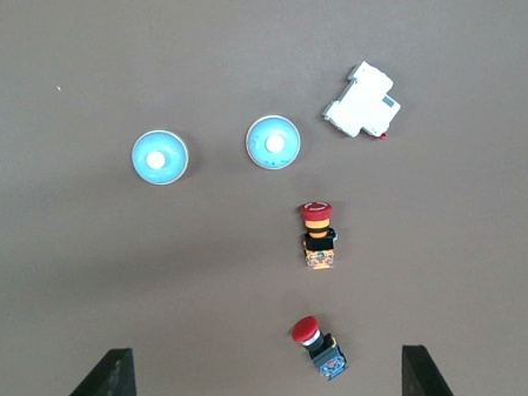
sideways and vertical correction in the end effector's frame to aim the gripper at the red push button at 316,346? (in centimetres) 3.9 to the right; 18.4 down
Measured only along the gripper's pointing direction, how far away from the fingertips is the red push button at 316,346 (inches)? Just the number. 15.4
